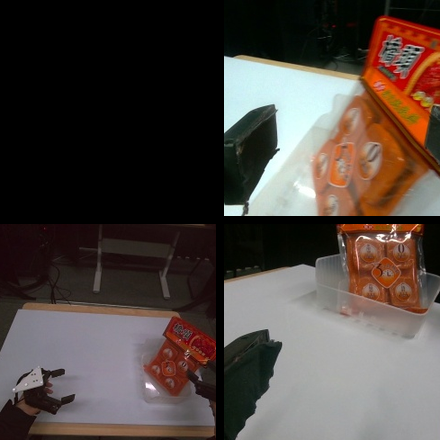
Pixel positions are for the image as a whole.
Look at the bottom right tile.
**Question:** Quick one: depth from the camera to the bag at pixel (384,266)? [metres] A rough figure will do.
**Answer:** around 0.38 metres

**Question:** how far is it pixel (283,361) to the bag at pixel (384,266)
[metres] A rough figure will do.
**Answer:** around 0.26 metres

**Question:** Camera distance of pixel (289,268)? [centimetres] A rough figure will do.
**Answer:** around 65 centimetres

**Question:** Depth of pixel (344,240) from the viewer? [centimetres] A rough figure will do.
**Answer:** around 40 centimetres

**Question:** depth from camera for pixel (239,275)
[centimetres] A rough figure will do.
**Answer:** around 242 centimetres

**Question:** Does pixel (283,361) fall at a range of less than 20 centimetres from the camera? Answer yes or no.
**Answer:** no

